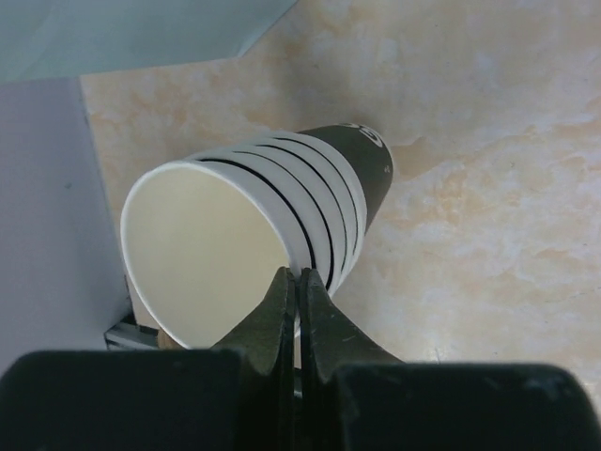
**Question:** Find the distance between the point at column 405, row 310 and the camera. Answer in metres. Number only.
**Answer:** 0.366

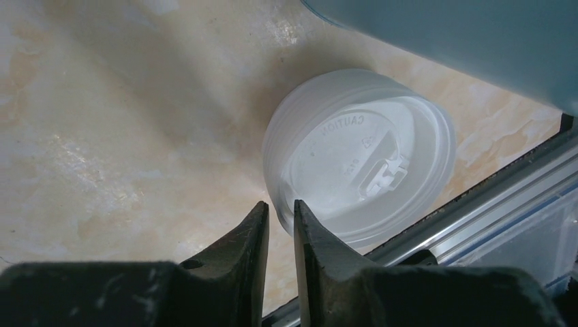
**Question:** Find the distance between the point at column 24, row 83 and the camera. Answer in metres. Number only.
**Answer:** 0.121

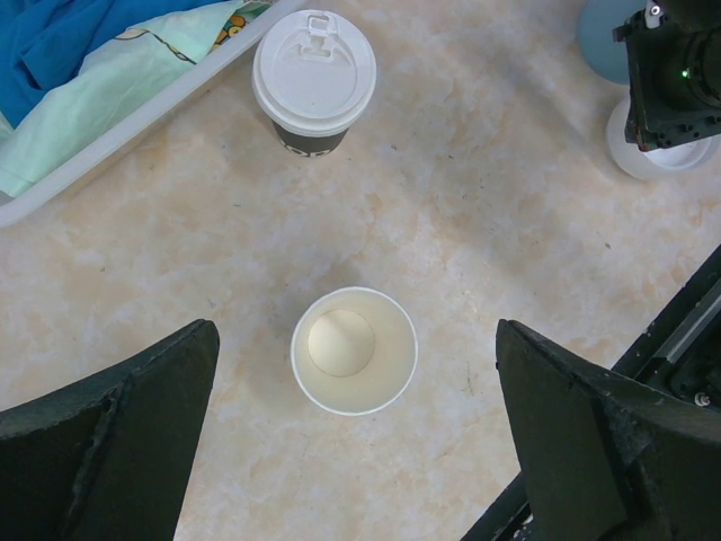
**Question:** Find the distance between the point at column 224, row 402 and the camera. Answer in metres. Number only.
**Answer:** 0.426

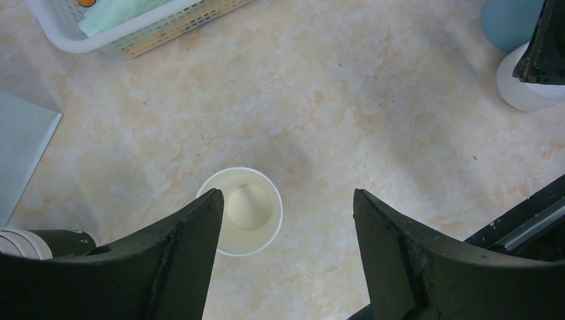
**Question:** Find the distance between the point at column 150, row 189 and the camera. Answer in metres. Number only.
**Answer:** 0.394

